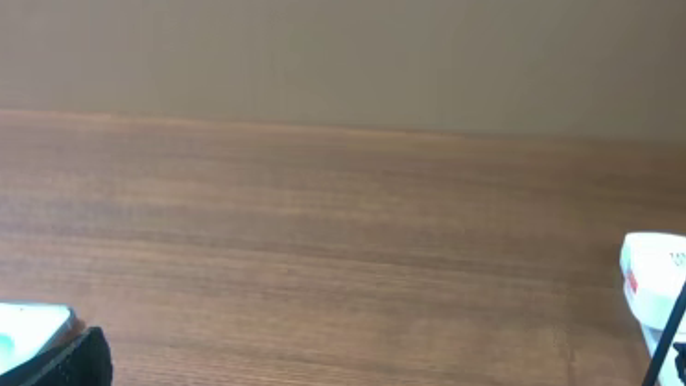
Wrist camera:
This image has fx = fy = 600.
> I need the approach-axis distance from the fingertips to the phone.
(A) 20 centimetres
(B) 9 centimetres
A
